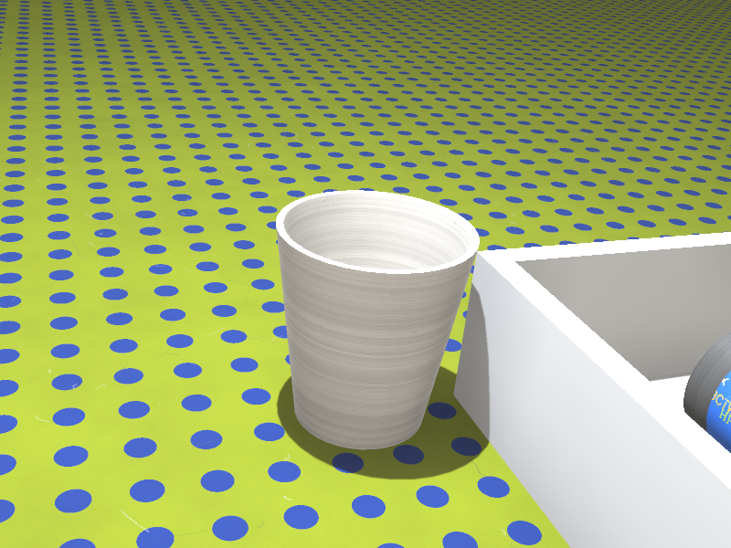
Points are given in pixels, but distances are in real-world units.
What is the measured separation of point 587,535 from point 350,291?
0.124m

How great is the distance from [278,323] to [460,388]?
4.24 inches

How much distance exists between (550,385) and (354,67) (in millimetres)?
720

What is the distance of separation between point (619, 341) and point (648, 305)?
0.022m

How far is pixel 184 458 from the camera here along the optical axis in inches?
13.94

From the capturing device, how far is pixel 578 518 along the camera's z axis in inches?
12.68

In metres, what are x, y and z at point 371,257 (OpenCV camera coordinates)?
(0.003, -0.008, 0.400)

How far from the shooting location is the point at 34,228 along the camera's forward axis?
1.754ft

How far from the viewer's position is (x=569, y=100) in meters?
0.944

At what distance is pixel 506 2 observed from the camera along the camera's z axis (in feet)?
5.042

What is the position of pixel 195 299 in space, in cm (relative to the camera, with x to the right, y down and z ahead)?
(-9.2, 1.4, 47.4)

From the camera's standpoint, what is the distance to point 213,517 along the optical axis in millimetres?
326

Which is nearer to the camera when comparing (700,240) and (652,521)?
(652,521)

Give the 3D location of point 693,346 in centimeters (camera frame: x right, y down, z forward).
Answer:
(16.4, 3.6, 43.9)

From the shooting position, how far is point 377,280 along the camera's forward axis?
32.1 cm

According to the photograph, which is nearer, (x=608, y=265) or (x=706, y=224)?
(x=608, y=265)

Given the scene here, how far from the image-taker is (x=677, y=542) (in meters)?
0.272

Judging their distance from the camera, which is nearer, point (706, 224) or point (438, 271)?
point (438, 271)

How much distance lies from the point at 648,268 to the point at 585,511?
134 mm

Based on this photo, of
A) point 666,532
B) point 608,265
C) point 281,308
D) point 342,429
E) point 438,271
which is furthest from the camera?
point 281,308

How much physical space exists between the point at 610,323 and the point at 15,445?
0.267 metres

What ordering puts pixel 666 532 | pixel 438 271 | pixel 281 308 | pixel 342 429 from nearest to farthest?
pixel 666 532
pixel 438 271
pixel 342 429
pixel 281 308

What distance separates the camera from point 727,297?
432 millimetres
